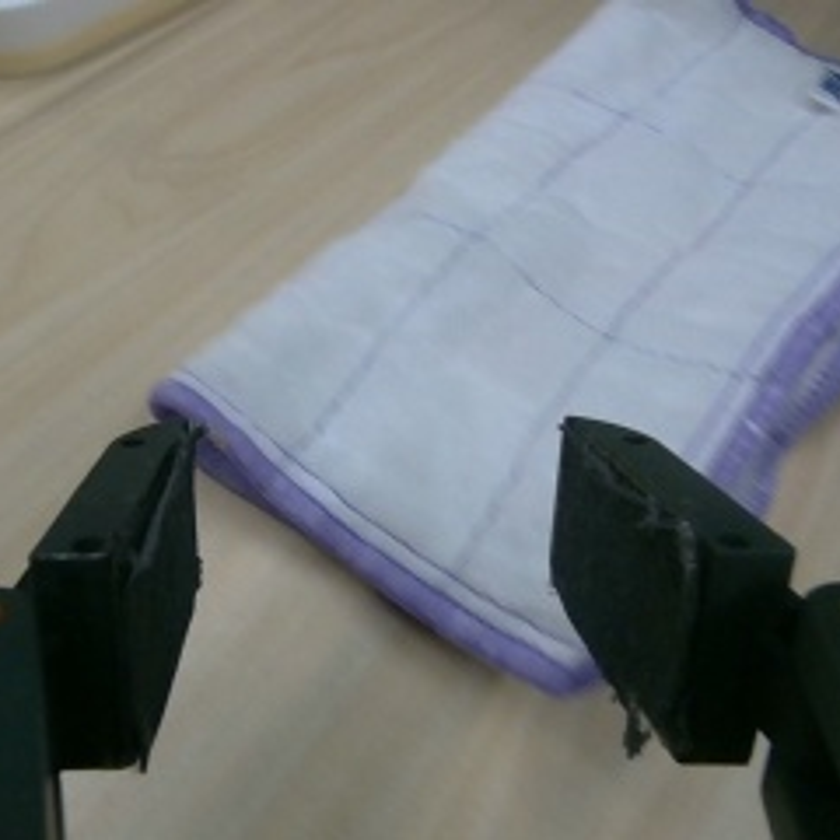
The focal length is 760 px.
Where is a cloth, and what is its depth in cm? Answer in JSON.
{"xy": [624, 271], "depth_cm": 20.5}
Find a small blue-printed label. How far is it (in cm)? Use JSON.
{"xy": [834, 82], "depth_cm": 26.1}
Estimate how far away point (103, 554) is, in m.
0.069
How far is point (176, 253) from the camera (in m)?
0.222
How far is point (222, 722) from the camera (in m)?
0.148
